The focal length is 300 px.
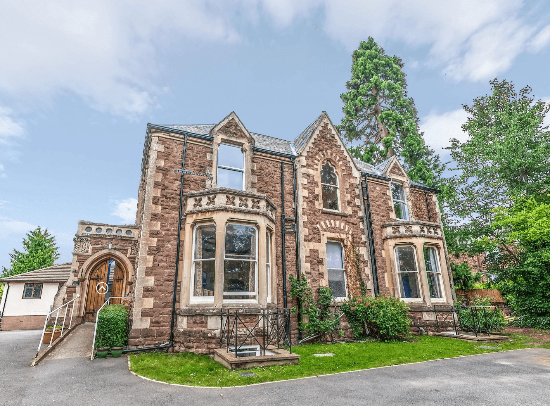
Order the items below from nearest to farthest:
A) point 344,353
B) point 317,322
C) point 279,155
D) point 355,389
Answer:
point 355,389 → point 344,353 → point 317,322 → point 279,155

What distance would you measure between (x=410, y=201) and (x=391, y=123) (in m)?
12.4

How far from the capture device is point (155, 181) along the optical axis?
35.6 feet

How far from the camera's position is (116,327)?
8.95 m

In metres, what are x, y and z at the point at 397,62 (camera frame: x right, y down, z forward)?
(11.82, -13.56, 29.33)

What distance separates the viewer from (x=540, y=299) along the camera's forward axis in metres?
14.9

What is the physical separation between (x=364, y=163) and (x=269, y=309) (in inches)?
512

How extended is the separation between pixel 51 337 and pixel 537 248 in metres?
21.4

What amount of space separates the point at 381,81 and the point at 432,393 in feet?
89.7

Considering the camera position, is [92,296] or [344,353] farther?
[92,296]

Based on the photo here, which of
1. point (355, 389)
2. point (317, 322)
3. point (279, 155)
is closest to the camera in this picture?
point (355, 389)

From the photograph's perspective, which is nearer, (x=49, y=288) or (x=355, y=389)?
(x=355, y=389)

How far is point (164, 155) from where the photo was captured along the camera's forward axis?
11312 millimetres

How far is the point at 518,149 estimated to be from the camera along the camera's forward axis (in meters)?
18.3

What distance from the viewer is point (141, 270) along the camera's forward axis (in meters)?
9.70

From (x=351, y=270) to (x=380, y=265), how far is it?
179 centimetres

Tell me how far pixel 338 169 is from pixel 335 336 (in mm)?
7633

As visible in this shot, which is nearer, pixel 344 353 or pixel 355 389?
pixel 355 389

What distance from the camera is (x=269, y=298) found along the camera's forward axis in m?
10.5

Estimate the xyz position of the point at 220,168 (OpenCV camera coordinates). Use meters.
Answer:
(-2.24, -1.39, 12.41)

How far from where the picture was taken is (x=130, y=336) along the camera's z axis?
9.09 metres

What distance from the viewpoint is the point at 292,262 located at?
12219 millimetres

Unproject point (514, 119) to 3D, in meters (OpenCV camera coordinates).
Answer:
(14.66, -5.11, 18.67)
